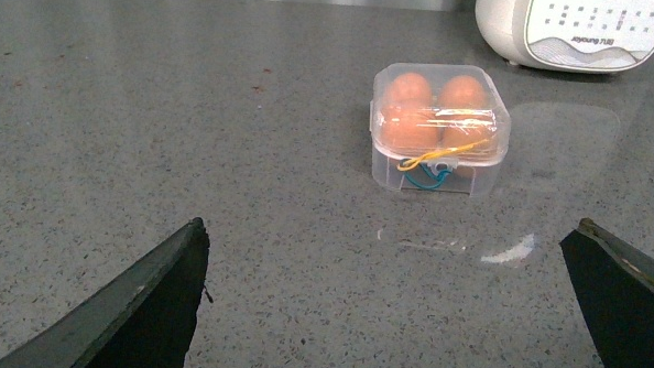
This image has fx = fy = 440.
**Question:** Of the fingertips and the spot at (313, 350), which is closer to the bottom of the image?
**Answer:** the spot at (313, 350)

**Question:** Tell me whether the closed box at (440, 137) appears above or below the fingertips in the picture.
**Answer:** above

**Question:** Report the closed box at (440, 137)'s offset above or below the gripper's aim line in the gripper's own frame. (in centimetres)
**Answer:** 8.2 centimeters down

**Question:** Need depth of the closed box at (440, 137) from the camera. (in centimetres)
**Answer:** 30.8 centimeters

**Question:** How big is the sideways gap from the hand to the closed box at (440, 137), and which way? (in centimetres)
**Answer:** 5.8 centimeters right

